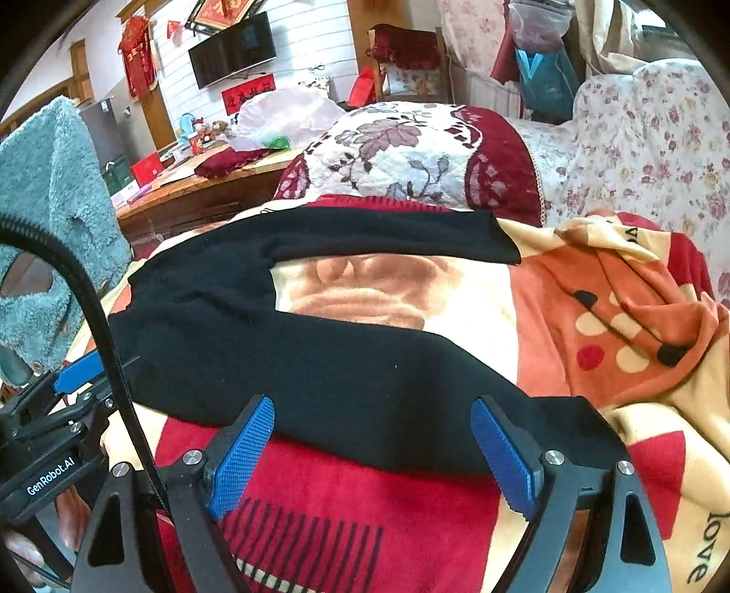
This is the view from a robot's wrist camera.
Need depth of the point at 330,519 from the camera. Measure in inches.
6.2 in
What's the as-the-crow-flies distance from the point at 180,323 to the point at 445,211, in inches?
14.6 in
From where the camera is, is the point at 446,354 the more distant one compared to the point at 436,510? Answer yes or no.
yes
The point at 445,211 vs the point at 430,309: how much deeper into the scene is the first, in inches?
4.2 in
Tell me the distance from the camera to the point at 180,323. Measure in inches.
10.0 in
